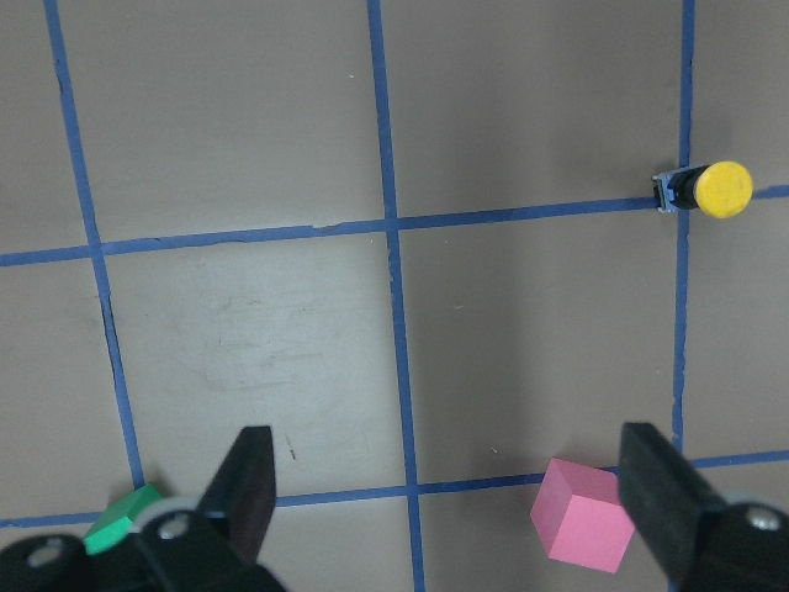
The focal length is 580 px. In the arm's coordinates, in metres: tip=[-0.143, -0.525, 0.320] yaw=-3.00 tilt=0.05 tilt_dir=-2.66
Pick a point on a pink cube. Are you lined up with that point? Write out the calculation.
Pink cube: pixel (580, 517)
Where the gripper would land: (408, 267)
Gap right in the image ~ 0.132 m
Gap up in the image ~ -0.197 m
Image right, in the arm's axes = (cos(yaw), sin(yaw)) = (cos(-3.00), sin(-3.00)) = (-0.990, -0.141)
Image up, in the arm's axes = (-sin(yaw), cos(yaw)) = (0.141, -0.990)
Move = gap right * image right + gap up * image up = 0.132 * (-0.990, -0.141) + (-0.197) * (0.141, -0.990) = (-0.158, 0.176) m
Goal = tip + move = (-0.143, -0.525) + (-0.158, 0.176) = (-0.301, -0.349) m
Distance to move = sqrt((-0.158)**2 + 0.176**2) = 0.237 m
Lined up (within 0.02 m)? 0.237 >= 0.02, so no
